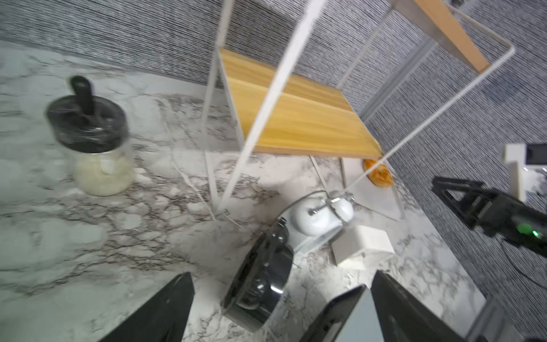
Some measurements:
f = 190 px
**Check which of the black clock at (260, 281) and pixel (387, 136) is farther from the camera. Answer in a sentence.**
Pixel (387, 136) lies farther out.

**From pixel (147, 238), how far is the black clock at (260, 281) in centimeters? Tell me briefly.**
17.3 cm

**At what distance from the camera does pixel (147, 238) appear in centimeters? Tell me briefly.**
Somewhere near 25.4 cm.

**Tell me the distance from the viewpoint to pixel (506, 280). I need it in centimeters. Answer in a sentence.**
The camera is 54.7 cm from pixel (506, 280).

